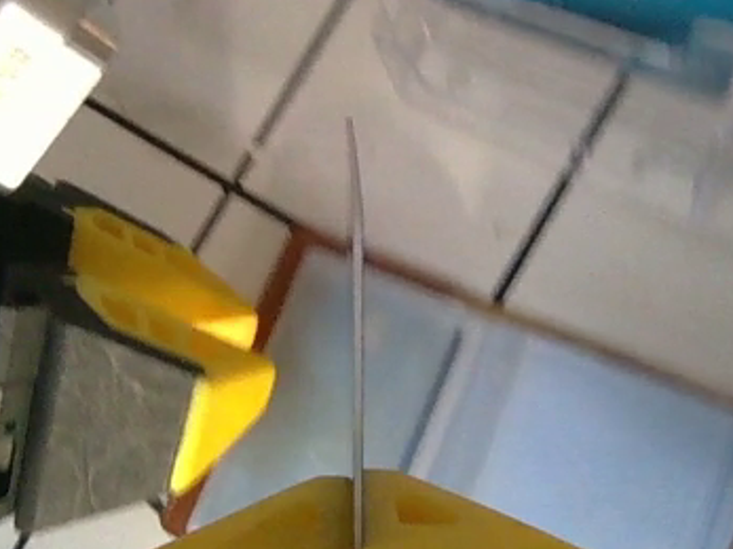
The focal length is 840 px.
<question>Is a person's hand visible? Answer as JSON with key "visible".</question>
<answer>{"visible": "no"}</answer>
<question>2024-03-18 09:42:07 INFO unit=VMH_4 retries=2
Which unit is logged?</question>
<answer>The logged unit is VMH_4.</answer>
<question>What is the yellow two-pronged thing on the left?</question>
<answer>Another gripper's fingers</answer>
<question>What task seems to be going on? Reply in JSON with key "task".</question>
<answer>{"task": "moving a thin metal strip held in a gripper"}</answer>
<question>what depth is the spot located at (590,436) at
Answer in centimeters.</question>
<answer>21.9 cm</answer>
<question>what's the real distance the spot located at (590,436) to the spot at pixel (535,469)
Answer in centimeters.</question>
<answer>1.7 cm</answer>
